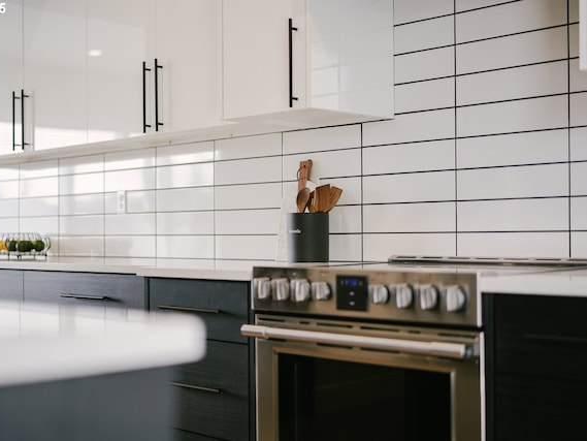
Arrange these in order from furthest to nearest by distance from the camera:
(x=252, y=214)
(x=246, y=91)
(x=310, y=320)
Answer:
1. (x=252, y=214)
2. (x=246, y=91)
3. (x=310, y=320)

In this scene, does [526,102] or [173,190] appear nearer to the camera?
[526,102]

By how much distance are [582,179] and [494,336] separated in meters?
0.71

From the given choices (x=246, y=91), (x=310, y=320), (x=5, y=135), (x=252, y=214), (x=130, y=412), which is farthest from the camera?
(x=5, y=135)

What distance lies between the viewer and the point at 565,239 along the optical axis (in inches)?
96.9

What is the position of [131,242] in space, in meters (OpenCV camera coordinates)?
(-0.77, 0.10, 3.78)

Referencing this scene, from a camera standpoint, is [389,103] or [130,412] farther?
[389,103]

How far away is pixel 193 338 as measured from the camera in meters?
1.05

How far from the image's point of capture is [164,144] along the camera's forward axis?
361 centimetres

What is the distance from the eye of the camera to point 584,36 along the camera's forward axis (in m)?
2.09

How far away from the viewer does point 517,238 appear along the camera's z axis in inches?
101

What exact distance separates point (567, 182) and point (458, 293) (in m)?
0.71

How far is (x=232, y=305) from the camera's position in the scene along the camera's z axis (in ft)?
8.42

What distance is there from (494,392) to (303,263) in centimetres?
80

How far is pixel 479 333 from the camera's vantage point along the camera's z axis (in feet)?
6.55

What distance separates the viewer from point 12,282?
349 centimetres

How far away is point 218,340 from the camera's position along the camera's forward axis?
2.61 m

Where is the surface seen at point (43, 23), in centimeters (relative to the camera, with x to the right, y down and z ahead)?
(-115, -90, 366)

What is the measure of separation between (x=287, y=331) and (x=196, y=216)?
49.6 inches

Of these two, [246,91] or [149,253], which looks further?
[149,253]

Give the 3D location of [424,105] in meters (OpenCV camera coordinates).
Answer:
(0.46, -0.40, 2.79)

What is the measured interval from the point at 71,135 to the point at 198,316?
1.32 m

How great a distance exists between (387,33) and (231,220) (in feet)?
3.37
